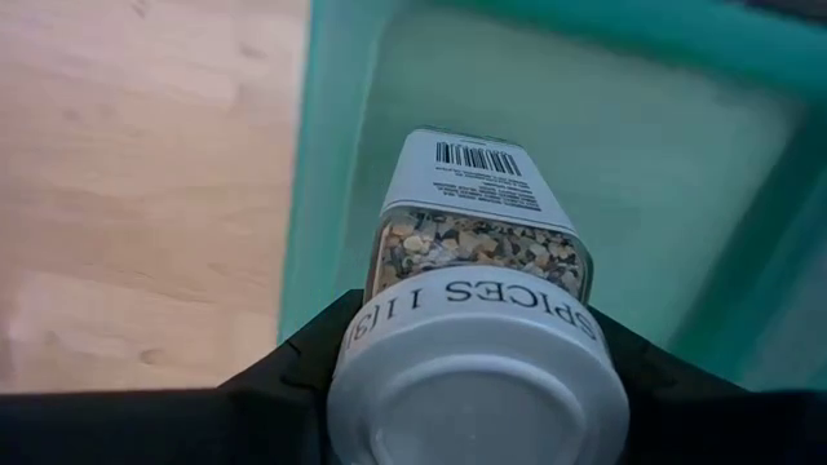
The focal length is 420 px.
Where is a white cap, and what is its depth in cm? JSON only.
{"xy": [478, 381], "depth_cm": 6.3}
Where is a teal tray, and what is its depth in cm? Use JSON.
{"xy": [655, 96], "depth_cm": 16.4}
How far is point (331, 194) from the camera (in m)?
0.183
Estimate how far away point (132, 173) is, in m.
0.181
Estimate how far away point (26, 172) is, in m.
0.182
